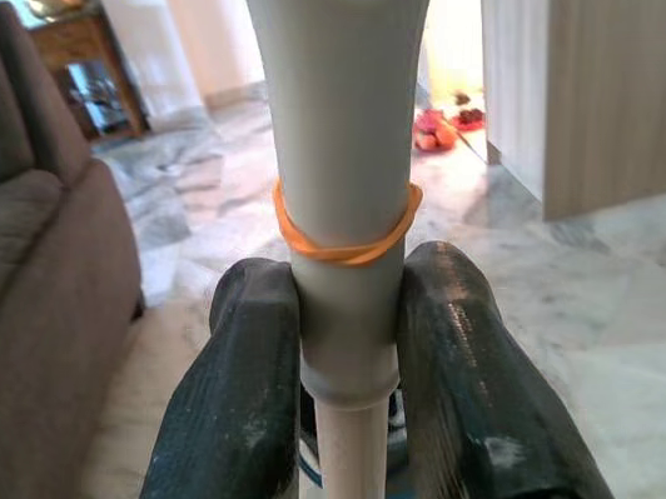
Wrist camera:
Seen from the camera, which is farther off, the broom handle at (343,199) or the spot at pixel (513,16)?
the spot at pixel (513,16)
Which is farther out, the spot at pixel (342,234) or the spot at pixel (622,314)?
the spot at pixel (622,314)
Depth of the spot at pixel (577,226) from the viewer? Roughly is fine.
53 inches
